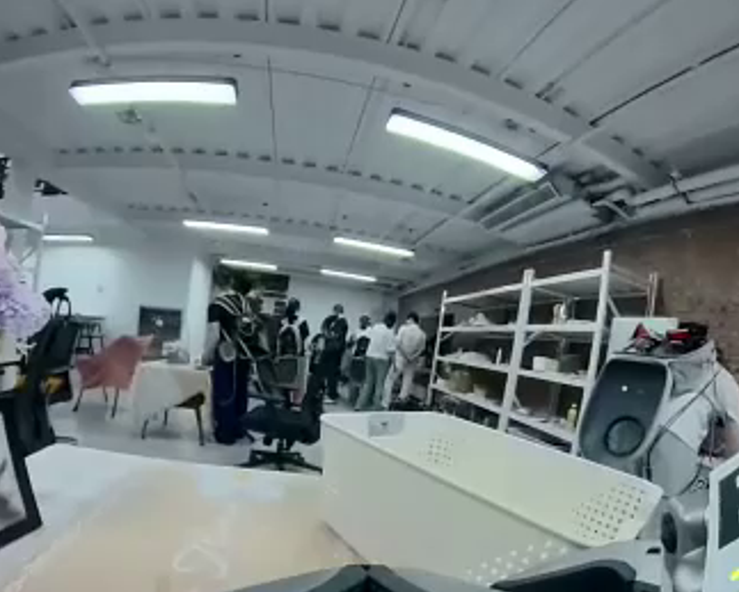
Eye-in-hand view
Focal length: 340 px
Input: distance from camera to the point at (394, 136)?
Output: 3.14m.
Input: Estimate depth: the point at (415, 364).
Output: 4.68m.
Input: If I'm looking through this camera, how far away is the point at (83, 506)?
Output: 0.30m.
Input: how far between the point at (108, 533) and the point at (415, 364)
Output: 4.57m.
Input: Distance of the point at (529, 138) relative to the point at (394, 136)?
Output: 1.13m.
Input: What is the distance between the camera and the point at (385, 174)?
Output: 3.90m.
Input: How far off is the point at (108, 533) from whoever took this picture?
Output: 0.26m.
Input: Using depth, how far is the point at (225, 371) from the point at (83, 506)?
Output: 2.47m.
